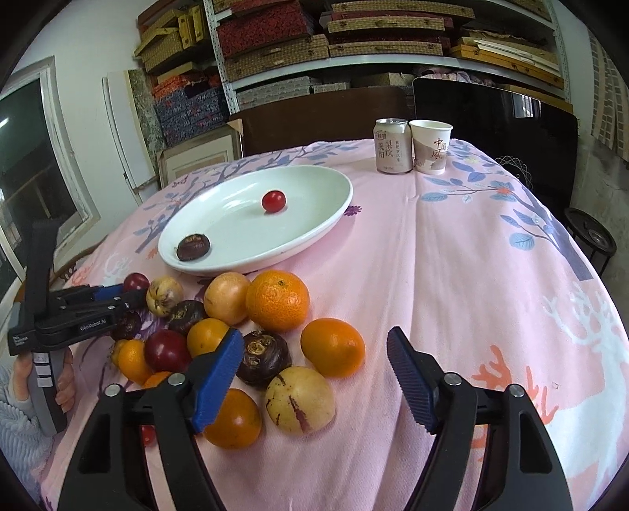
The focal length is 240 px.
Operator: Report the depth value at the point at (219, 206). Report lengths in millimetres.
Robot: 359 mm
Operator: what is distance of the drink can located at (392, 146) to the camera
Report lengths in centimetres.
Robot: 33.8 cm
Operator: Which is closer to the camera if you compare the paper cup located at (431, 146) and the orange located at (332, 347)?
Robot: The orange
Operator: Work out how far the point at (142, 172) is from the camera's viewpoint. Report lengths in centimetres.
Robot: 117.0 cm
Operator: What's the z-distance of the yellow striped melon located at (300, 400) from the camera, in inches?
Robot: 4.3 in
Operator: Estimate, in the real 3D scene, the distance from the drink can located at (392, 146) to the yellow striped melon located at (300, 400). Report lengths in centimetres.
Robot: 37.0 cm
